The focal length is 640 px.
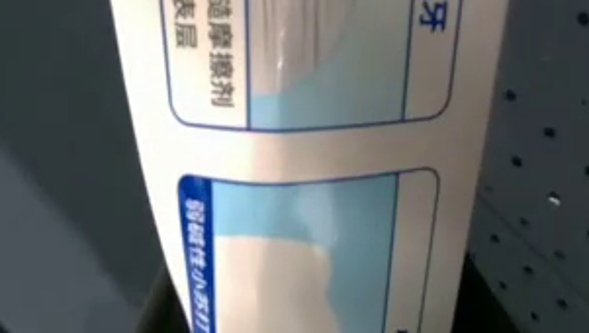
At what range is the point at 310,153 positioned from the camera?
2.35 inches

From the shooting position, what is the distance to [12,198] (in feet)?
1.055

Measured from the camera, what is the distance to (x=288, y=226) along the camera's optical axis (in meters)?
0.062

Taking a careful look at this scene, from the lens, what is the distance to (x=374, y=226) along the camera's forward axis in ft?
0.209

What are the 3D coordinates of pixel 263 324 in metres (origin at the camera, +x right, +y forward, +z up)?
(-0.003, 0.065, -0.017)

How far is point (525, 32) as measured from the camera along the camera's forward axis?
0.301 m

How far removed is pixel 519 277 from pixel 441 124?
32.5cm

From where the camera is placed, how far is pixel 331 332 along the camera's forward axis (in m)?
0.066

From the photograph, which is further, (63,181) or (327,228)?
(63,181)

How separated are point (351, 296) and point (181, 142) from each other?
0.023m

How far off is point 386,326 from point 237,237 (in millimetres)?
19

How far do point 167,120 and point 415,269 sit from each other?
0.097 feet

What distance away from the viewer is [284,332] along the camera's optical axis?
6.6 centimetres

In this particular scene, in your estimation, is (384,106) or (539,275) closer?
(384,106)

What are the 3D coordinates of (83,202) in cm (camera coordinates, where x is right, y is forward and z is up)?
(-11.2, 33.3, -2.0)

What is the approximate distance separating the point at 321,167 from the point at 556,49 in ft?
0.873

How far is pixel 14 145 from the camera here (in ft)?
1.106

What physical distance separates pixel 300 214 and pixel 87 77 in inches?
13.35

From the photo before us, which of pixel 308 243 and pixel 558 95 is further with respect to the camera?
pixel 558 95

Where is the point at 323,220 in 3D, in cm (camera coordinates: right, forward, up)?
(0.3, 6.2, -0.5)

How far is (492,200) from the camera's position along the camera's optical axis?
35.0cm
